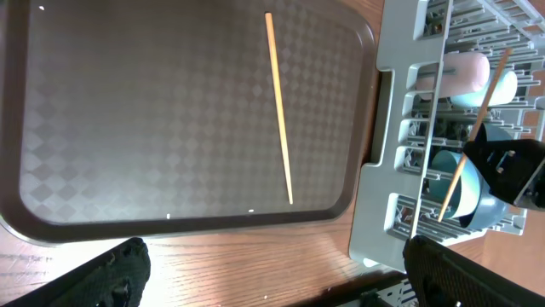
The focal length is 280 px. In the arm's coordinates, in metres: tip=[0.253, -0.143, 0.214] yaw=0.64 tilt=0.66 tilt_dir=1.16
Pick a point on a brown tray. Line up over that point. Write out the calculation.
Brown tray: at (140, 153)
Going straight down, the gripper lands at: (149, 160)
Offset right in the image ≈ -0.007 m
Offset up in the image ≈ 0.007 m
Image right, in the arm's axes = (cos(yaw), sin(yaw)) = (cos(0.64), sin(0.64)) = (0.802, 0.597)
Image up, in the arm's axes = (-sin(yaw), cos(yaw)) = (-0.597, 0.802)
Move = offset right × image right + offset up × image up = -0.007 × (0.802, 0.597) + 0.007 × (-0.597, 0.802) = (-0.010, 0.001) m
Target = tip + move = (0.253, -0.143) + (-0.010, 0.001) = (0.243, -0.142) m
Length of the move = √((-0.010)² + 0.001²) = 0.010 m
Already lined up (within 0.02 m)? 0.010 < 0.02, so yes
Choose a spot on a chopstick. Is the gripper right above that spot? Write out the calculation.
Chopstick: at (267, 14)
Going straight down, the gripper lands at: (149, 160)
Offset right in the image ≈ 0.137 m
Offset up in the image ≈ 0.164 m
Image right, in the arm's axes = (cos(yaw), sin(yaw)) = (cos(0.64), sin(0.64)) = (0.802, 0.597)
Image up, in the arm's axes = (-sin(yaw), cos(yaw)) = (-0.597, 0.802)
Move = offset right × image right + offset up × image up = 0.137 × (0.802, 0.597) + 0.164 × (-0.597, 0.802) = (0.012, 0.213) m
Target = tip + move = (0.253, -0.143) + (0.012, 0.213) = (0.265, 0.070) m
Length of the move = √(0.012² + 0.213²) = 0.213 m
Lined up (within 0.02 m)? 0.213 ≥ 0.02, so no
